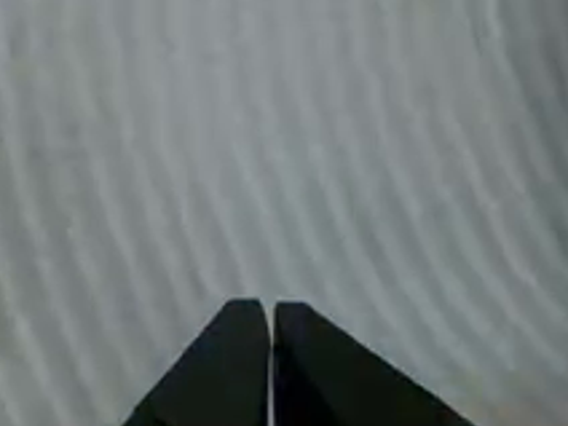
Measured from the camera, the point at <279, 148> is 132 mm away.
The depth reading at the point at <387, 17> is 137 mm.
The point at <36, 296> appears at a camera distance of 122 mm.
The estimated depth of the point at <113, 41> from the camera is 126 mm.
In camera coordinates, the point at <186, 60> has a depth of 129 mm.
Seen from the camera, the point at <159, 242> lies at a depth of 127 mm.
